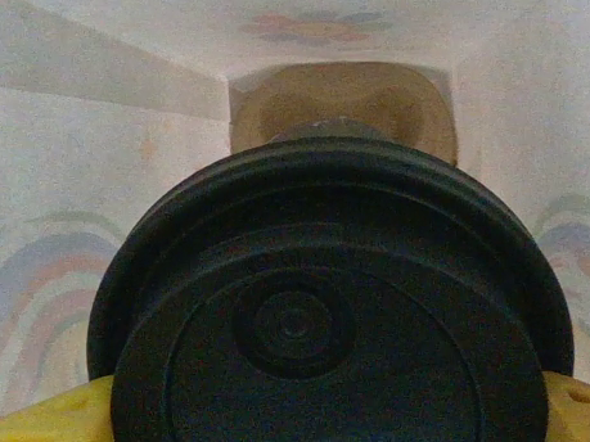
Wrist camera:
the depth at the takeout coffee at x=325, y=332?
The distance between the lens and the takeout coffee at x=325, y=332 is 7.6 cm.
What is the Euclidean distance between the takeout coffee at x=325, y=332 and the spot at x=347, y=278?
The distance of the takeout coffee at x=325, y=332 from the spot at x=347, y=278 is about 0.9 cm.
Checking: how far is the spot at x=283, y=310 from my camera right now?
In this image, the depth of the spot at x=283, y=310 is roughly 7.5 cm.
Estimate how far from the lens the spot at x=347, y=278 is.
The distance between the lens and the spot at x=347, y=278 is 7.3 cm.
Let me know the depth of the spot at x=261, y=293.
As far as I can tell, the spot at x=261, y=293 is 7.5 cm from the camera.
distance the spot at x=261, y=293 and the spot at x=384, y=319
Straight-line distance, the spot at x=261, y=293 to the spot at x=384, y=319: 1.8 cm.
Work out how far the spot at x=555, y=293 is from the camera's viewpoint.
The photo places the spot at x=555, y=293 at a depth of 8.1 cm.
